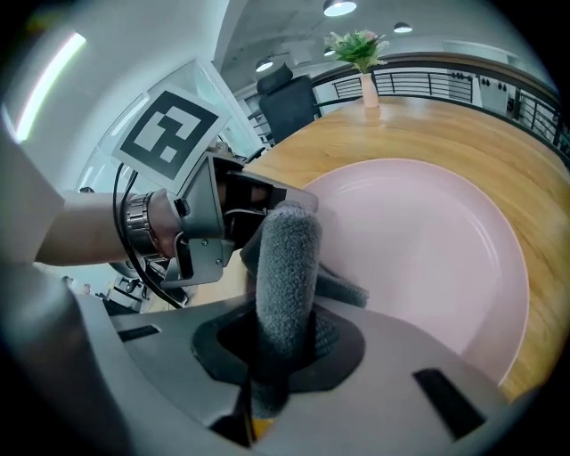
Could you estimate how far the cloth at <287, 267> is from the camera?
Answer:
~68 millimeters
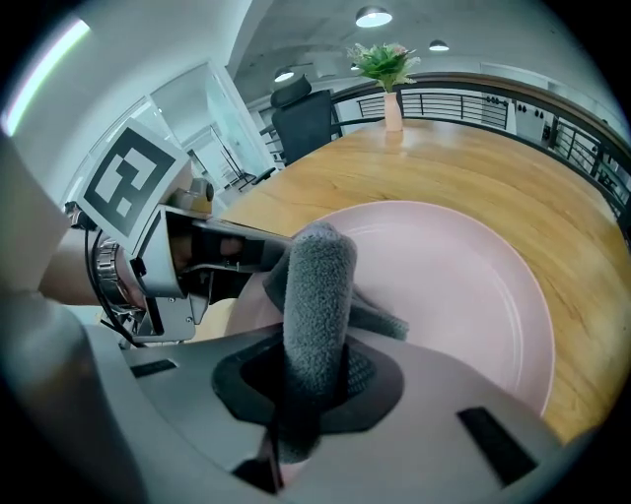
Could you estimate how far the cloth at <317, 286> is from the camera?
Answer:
~68 millimeters
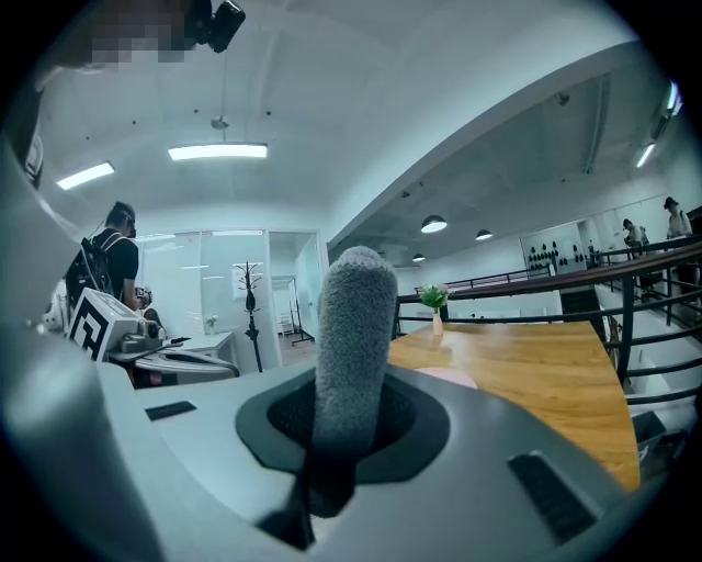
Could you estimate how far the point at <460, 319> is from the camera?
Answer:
~1101 millimeters
